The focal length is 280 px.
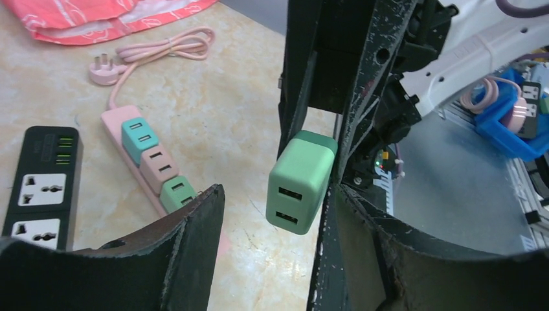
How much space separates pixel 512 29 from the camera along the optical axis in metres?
0.347

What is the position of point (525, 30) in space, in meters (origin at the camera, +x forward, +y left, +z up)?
(0.343, -0.305, 0.155)

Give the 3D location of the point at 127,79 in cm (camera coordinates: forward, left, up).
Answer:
(42.1, 23.0, 11.5)

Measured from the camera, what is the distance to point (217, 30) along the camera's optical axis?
56.9cm

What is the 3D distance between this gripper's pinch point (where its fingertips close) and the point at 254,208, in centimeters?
25.3

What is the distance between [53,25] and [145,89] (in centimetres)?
14.5

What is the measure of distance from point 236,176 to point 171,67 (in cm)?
22.4

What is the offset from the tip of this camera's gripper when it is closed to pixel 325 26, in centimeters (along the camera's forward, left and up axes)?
(3.3, -3.0, 10.4)

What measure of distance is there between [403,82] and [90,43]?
47.9 cm

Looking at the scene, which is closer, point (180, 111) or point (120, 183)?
point (120, 183)

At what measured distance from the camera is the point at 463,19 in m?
0.301

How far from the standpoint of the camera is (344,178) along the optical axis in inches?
18.77

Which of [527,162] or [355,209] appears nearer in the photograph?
[355,209]

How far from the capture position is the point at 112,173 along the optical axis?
1.121 feet

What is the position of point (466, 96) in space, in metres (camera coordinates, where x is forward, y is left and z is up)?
(0.823, -0.556, 0.174)

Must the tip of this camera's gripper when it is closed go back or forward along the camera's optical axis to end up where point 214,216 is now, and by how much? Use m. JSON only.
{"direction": "back", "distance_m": 0.027}

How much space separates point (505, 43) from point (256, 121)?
0.361m

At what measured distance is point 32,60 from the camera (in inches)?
14.81

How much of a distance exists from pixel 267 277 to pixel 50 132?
303 millimetres

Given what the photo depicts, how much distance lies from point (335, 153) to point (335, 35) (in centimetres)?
8.4

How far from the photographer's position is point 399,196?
1.714 ft

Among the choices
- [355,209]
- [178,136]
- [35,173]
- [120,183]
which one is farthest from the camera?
[178,136]

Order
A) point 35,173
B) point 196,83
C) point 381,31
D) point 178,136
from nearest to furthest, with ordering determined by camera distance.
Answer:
point 381,31, point 35,173, point 178,136, point 196,83

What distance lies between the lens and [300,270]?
1.224 ft

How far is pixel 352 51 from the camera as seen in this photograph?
0.618ft

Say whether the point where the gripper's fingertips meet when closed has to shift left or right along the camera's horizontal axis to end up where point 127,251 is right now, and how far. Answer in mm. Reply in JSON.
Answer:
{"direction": "left", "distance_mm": 34}
